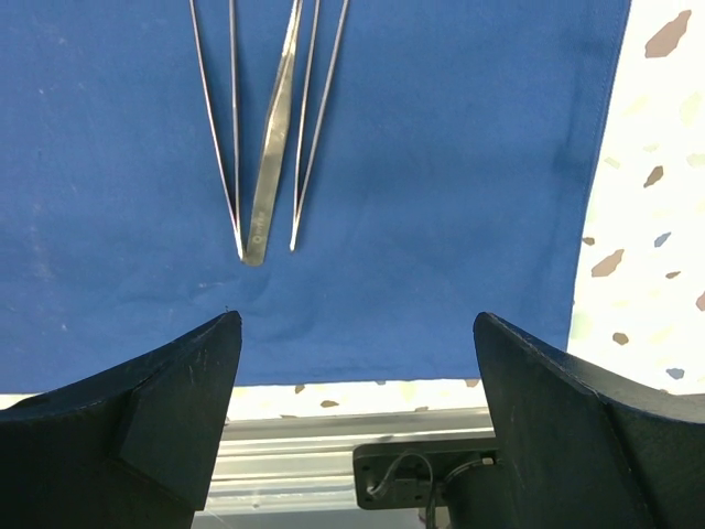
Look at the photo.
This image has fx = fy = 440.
Should you shift left or right to be lined up with the thin silver instrument at (328, 74)? Answer: left
What is the current distance between the fingertips and the blue cloth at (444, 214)? Answer: 3.9 inches
From the fingertips, how far forward (along the gripper axis) is the thin silver instrument at (328, 74)? Answer: 4.2 inches
